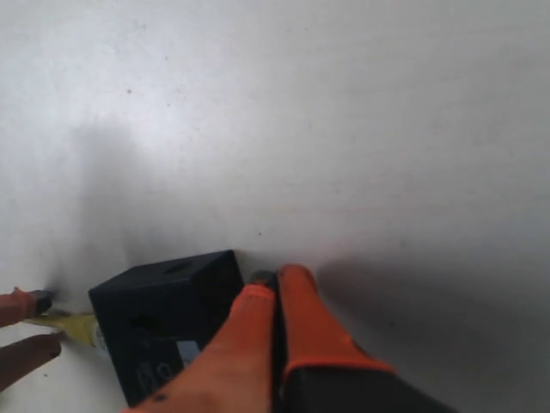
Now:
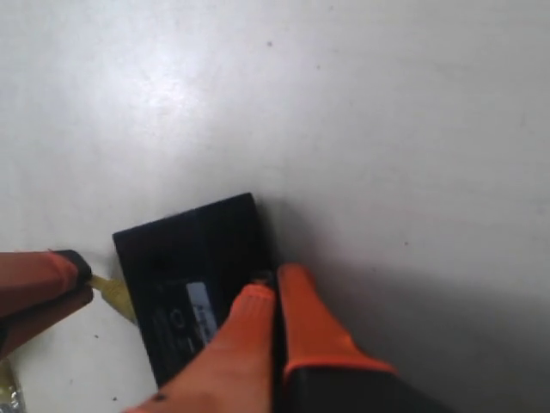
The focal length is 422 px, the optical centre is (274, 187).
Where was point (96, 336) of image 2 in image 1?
[46, 375]
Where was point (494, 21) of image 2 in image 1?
[268, 45]
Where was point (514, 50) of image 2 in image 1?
[285, 64]
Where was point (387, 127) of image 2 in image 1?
[220, 138]
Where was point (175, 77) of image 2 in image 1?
[59, 125]
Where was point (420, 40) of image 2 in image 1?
[225, 66]
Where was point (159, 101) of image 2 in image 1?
[50, 148]
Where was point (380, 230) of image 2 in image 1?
[236, 221]
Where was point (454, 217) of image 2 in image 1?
[280, 199]
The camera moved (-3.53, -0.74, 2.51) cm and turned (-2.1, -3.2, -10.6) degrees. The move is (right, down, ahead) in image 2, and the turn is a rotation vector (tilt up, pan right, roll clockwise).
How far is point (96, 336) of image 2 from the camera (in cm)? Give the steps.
In image 1: (46, 375)
Lens distortion: small
With the camera's turn undone = (46, 375) rotated by (2.1, 3.2, 10.6) degrees = (51, 311)
Disparity in x = 51 - 96 = -45 px
Pixels from centre = 51 - 274 = -223 px
Depth = (focal length * move right - pixels from centre * move ahead) / disparity = (422 * (-3.53) - (-223) * 2.51) / (-45) = (-1489.66 - (-559.73)) / (-45) = -929.93 / (-45) = 20.7 cm
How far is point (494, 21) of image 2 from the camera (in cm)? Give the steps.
In image 1: (268, 45)
Lens distortion: small
With the camera's turn undone = (268, 45) rotated by (2.1, 3.2, 10.6) degrees = (320, 31)
Disparity in x = 320 - 494 = -174 px
Pixels from centre = 320 - 274 = 46 px
Depth = (focal length * move right - pixels from centre * move ahead) / disparity = (422 * (-3.53) - 46 * 2.51) / (-174) = (-1489.66 - 115.46) / (-174) = -1605.12 / (-174) = 9.2 cm
